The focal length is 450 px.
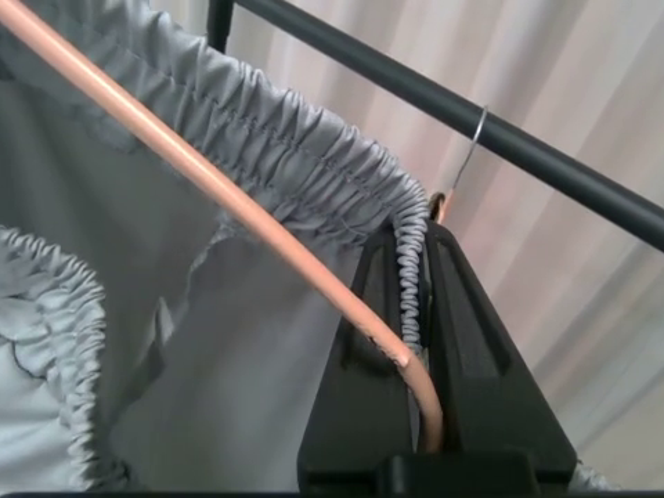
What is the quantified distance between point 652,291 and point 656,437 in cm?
37.1

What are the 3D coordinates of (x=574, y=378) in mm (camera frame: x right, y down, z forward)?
(601, 321, 1063)

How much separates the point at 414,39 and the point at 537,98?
327 mm

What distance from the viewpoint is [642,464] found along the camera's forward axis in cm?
101.1

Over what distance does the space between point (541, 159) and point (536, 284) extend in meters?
0.831

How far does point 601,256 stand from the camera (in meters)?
0.934

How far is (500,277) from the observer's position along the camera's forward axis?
1110mm

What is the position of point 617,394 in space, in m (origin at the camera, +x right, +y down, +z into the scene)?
(0.670, 0.344, 0.995)

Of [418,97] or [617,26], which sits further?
[617,26]

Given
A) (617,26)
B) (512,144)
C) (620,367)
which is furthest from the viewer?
(620,367)

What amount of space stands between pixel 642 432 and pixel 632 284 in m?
0.377

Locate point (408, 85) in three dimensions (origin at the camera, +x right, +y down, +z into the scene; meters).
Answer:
(0.063, -0.136, 0.368)

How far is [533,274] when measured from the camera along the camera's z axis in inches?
41.45

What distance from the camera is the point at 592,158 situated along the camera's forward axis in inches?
33.73

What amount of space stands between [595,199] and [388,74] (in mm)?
195

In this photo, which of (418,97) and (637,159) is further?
(637,159)

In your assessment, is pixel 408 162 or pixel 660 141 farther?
pixel 408 162

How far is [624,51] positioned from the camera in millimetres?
768

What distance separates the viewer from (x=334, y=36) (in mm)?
409

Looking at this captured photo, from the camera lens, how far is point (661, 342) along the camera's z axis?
891 millimetres

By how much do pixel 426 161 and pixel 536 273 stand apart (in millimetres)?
394

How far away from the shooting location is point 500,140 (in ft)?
1.077

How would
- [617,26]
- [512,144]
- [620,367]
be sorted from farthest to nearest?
[620,367] → [617,26] → [512,144]
